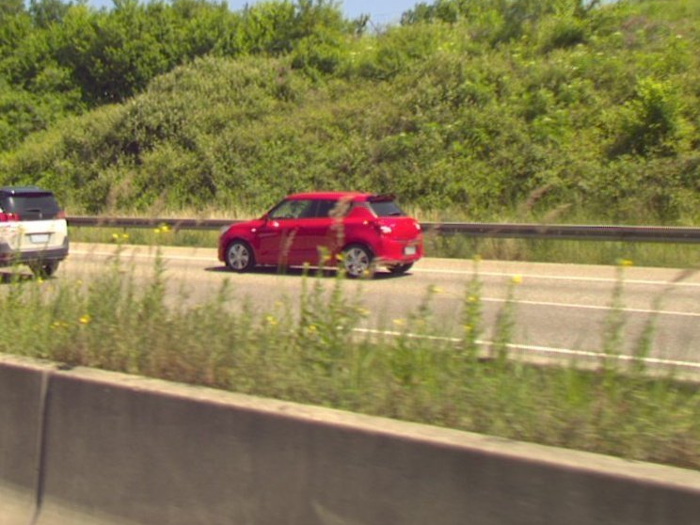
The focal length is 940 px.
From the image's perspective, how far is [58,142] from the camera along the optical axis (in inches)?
1493

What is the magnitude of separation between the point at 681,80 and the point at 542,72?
3790mm

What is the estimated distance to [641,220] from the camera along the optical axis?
22824 mm

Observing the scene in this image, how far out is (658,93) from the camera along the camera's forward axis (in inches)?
989

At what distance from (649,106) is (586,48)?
7629 millimetres

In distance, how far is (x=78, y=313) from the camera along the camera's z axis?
1251 cm

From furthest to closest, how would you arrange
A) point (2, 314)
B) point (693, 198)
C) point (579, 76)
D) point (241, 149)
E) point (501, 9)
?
point (501, 9), point (241, 149), point (579, 76), point (693, 198), point (2, 314)

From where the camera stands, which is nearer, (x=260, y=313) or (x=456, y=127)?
(x=260, y=313)

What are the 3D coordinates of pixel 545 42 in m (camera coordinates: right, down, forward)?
(6.58, -7.43, 34.04)

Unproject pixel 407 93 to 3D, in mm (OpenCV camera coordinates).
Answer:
(1832, -5405, 31716)

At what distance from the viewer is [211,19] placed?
135 feet

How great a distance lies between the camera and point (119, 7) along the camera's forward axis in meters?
42.0

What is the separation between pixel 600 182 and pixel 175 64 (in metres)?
21.0

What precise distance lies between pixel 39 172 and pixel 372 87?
12740 millimetres

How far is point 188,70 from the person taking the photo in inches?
1485

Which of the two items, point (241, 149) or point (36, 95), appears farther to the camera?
point (36, 95)

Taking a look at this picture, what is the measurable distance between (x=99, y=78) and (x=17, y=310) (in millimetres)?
28786

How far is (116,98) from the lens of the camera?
3993cm

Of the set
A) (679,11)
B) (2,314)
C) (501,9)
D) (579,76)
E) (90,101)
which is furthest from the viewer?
(90,101)

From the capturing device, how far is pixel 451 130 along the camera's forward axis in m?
28.4

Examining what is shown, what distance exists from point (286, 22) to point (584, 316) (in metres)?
29.0

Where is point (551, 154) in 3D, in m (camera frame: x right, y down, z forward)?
(5.13, -2.77, 26.07)
